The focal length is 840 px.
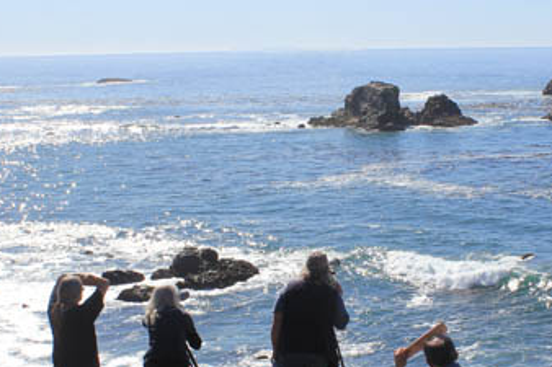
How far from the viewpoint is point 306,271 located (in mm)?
10327

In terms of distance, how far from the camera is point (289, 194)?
5050 centimetres

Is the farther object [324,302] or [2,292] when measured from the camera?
[2,292]

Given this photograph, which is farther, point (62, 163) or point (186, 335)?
point (62, 163)

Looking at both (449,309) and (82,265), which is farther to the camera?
(82,265)

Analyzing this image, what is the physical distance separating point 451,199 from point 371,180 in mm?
9524

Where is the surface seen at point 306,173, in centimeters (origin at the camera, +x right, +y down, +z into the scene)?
(220, -66, 5887)

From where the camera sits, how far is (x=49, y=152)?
77.5m

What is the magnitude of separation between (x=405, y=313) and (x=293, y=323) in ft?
54.3

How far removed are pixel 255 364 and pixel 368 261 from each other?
36.6ft

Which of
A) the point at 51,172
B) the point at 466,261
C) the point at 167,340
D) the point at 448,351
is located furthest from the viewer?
the point at 51,172

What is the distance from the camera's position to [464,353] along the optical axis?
22.4 meters

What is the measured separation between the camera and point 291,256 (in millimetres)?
35166

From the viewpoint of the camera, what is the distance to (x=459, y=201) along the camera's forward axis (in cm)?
4517

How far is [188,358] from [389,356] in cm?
1317

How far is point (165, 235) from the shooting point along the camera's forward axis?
41.1 m

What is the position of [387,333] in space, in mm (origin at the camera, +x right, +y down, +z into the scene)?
(3313, 4431, 24528)

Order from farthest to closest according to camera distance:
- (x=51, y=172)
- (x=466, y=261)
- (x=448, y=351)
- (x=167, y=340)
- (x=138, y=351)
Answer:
(x=51, y=172) → (x=466, y=261) → (x=138, y=351) → (x=167, y=340) → (x=448, y=351)

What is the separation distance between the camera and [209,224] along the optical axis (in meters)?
43.2

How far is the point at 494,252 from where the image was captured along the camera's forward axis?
3324 cm

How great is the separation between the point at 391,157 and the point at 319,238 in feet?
94.6

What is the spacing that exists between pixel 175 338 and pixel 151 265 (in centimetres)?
2526

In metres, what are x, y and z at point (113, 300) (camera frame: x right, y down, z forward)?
(-5.58, 4.11, 30.13)
